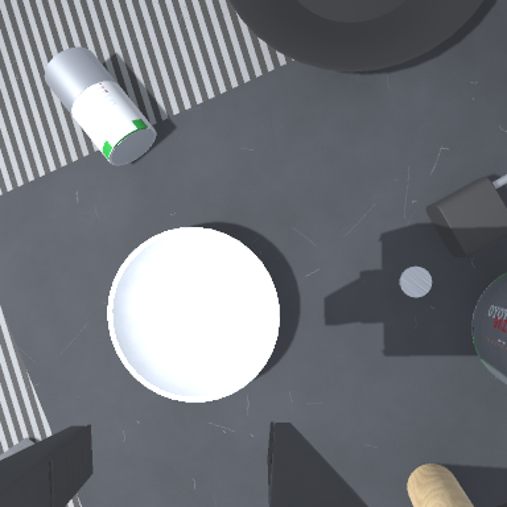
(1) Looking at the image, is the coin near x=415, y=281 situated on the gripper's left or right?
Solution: Right
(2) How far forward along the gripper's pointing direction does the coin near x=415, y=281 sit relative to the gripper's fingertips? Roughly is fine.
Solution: 13 cm
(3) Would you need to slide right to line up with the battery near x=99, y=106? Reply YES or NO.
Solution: NO
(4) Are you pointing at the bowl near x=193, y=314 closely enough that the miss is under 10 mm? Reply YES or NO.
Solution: NO
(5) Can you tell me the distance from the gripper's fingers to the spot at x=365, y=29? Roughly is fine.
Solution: 24 cm
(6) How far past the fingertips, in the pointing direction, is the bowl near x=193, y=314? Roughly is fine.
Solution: 14 cm
